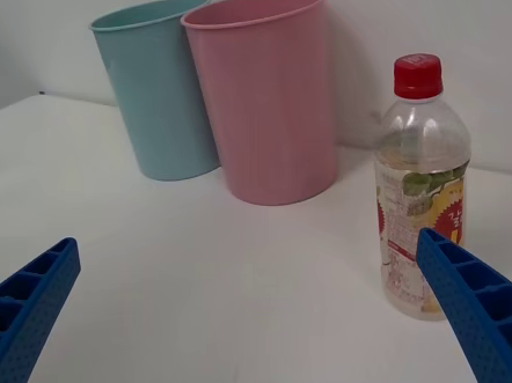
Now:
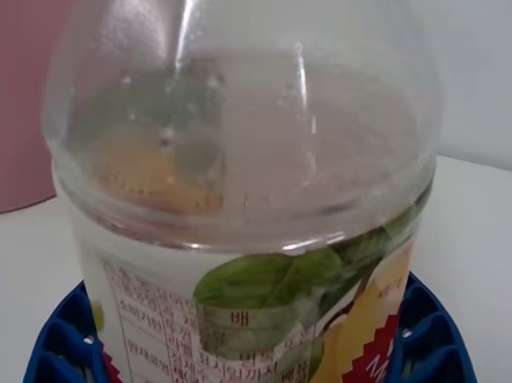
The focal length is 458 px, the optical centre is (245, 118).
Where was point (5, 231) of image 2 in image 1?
[293, 211]
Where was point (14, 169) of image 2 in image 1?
[297, 181]
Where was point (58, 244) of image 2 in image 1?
[319, 216]
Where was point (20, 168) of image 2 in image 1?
[299, 181]
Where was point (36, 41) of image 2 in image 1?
[312, 122]
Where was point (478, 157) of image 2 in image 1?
out of view
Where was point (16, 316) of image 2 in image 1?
[309, 240]
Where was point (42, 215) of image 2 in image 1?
[308, 205]
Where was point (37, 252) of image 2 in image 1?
[310, 219]
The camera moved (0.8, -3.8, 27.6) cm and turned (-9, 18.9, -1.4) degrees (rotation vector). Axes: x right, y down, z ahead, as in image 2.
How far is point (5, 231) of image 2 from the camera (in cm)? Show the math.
In image 1: (293, 211)
Lens distortion: small
With the camera's turn undone = (293, 211) rotated by (9, -18.9, 1.4) degrees = (139, 138)
Parallax in x = 139 − 5 = 134 px
Pixels from centre = 139 − 245 = -106 px
Depth = (focal length × move right − pixels from centre × move ahead) ÷ parallax = (458 × 0.8 − (-106) × 27.6) ÷ 134 = (366.4 − (-2925.6)) ÷ 134 = 3292 ÷ 134 = 24.6 cm
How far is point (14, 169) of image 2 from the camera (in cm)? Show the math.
In image 1: (297, 181)
Lens distortion: small
With the camera's turn undone = (297, 181) rotated by (9, -18.9, 1.4) degrees = (143, 108)
Parallax in x = 143 − 14 = 129 px
Pixels from centre = 143 − 245 = -102 px
Depth = (focal length × move right − pixels from centre × move ahead) ÷ parallax = (458 × 0.8 − (-102) × 27.6) ÷ 129 = (366.4 − (-2815.2)) ÷ 129 = 3181.6 ÷ 129 = 24.7 cm
